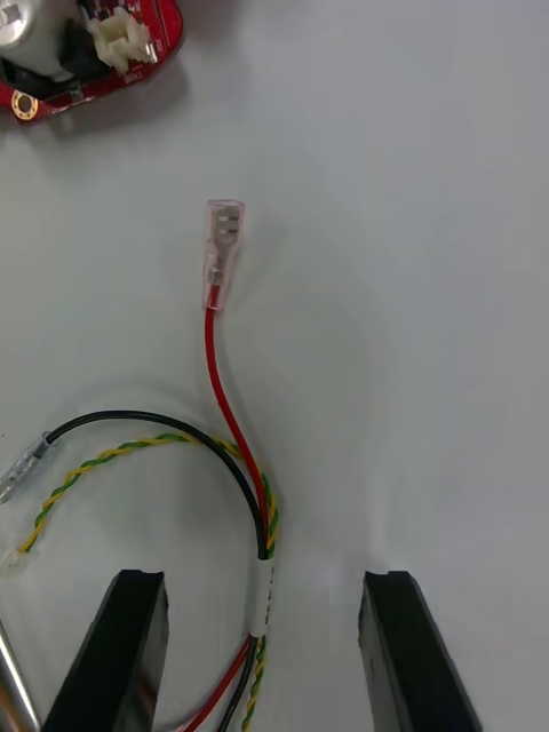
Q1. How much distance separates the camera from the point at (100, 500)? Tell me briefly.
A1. I'd say 114 millimetres.

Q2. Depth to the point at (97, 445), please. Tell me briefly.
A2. Roughly 111 millimetres.

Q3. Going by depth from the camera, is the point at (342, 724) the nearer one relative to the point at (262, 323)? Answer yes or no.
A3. No.

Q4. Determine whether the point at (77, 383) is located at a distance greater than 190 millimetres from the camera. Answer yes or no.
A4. No.

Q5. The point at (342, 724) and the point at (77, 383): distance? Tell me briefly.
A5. Straight line: 117 millimetres.

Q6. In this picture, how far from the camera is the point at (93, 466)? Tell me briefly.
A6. The camera is 113 millimetres from the point at (93, 466).

